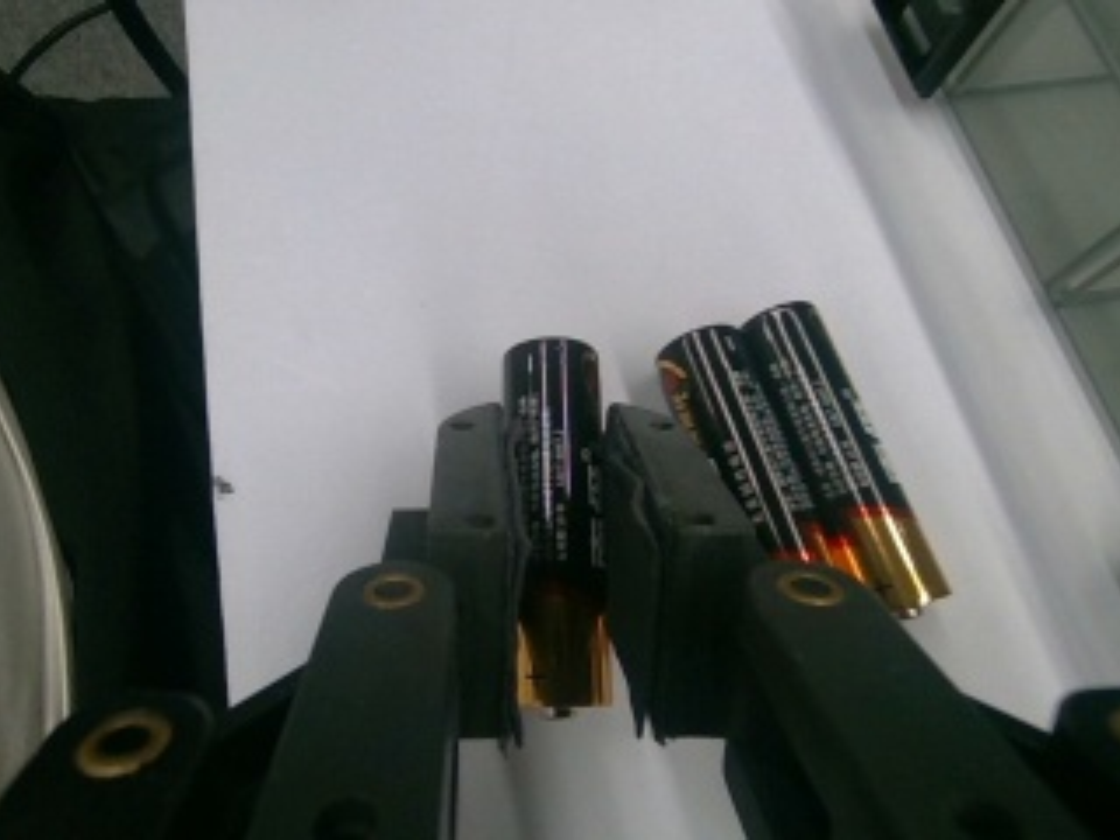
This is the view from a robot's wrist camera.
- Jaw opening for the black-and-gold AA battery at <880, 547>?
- Something like 0.012 metres.
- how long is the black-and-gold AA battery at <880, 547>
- Roughly 0.049 metres.
